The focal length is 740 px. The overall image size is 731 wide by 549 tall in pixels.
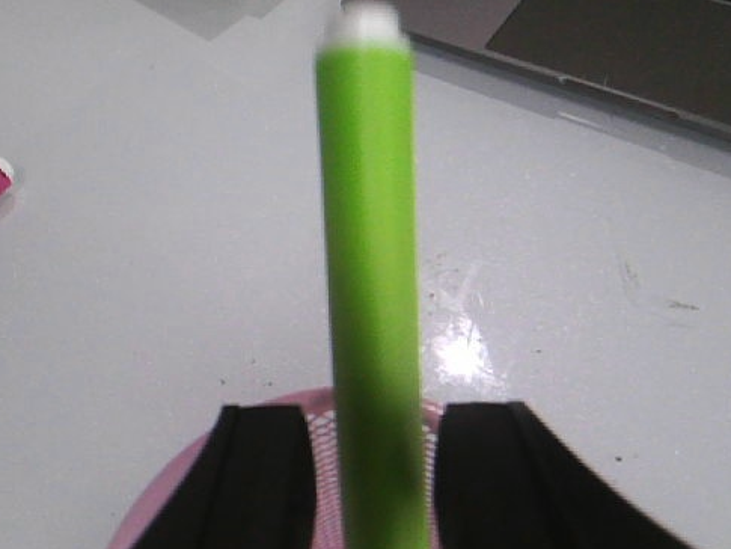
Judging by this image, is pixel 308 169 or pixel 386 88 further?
pixel 308 169

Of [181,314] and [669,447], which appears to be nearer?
[669,447]

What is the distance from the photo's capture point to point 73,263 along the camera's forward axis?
307 millimetres

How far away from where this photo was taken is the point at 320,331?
0.281 meters

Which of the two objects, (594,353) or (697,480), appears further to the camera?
(594,353)

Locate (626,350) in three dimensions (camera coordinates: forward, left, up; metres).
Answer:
(0.270, -0.094, -0.027)

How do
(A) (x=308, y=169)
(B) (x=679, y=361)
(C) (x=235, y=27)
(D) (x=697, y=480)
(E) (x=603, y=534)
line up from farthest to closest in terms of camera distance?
(C) (x=235, y=27), (A) (x=308, y=169), (B) (x=679, y=361), (D) (x=697, y=480), (E) (x=603, y=534)

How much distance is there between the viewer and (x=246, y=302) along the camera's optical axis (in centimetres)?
29.1

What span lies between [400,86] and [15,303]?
247 millimetres

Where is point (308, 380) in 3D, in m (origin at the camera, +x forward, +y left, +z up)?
(0.269, 0.021, -0.038)

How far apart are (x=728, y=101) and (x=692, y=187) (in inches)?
1.93

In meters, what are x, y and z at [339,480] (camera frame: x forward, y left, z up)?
(0.118, 0.004, -0.032)

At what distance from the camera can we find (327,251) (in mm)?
105

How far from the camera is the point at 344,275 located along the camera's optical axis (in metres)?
0.104

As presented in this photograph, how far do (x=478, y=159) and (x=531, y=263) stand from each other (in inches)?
2.38

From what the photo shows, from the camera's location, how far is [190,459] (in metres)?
0.252

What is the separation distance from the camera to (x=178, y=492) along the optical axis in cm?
9.1

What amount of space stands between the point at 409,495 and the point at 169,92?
11.84 inches

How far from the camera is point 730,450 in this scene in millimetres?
246

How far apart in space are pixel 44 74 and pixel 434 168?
0.692 ft

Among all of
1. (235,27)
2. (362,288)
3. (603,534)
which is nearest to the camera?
(603,534)

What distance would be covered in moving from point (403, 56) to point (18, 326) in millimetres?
243

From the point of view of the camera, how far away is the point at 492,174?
32.4cm
